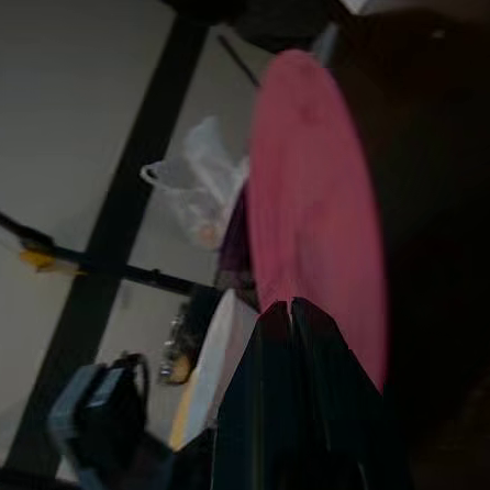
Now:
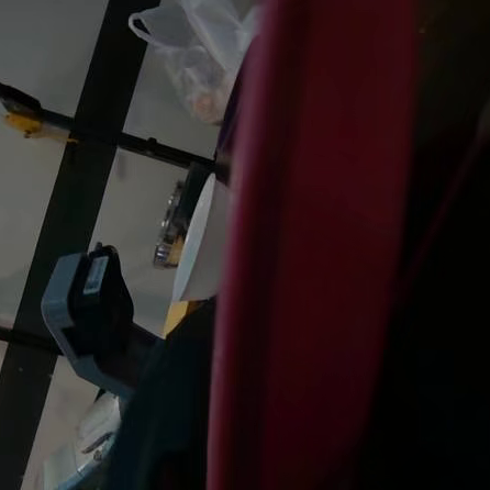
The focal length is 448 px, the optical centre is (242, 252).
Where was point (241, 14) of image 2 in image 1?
[235, 162]
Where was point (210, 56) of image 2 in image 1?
[210, 195]
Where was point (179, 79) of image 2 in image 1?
[184, 214]
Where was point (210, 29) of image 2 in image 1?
[210, 174]
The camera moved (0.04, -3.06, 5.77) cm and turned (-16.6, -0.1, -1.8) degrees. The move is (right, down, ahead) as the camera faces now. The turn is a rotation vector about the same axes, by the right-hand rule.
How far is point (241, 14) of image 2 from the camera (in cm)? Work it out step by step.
Same point in image 1: (235, 162)
Lens distortion: small
With the camera's turn undone = (235, 162) rotated by (16.6, 0.1, 1.8) degrees = (240, 14)
Parallax in x = 240 - 241 = -1 px, too small to triangulate
Depth by eye ≈ 59.8 cm
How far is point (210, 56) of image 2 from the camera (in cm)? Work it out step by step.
Same point in image 1: (210, 195)
Lens distortion: small
With the camera's turn undone = (210, 195) rotated by (16.6, 0.1, 1.8) degrees = (212, 53)
Parallax in y = 53 - 56 = -3 px, too small to triangulate
Depth by eye ≈ 64.2 cm
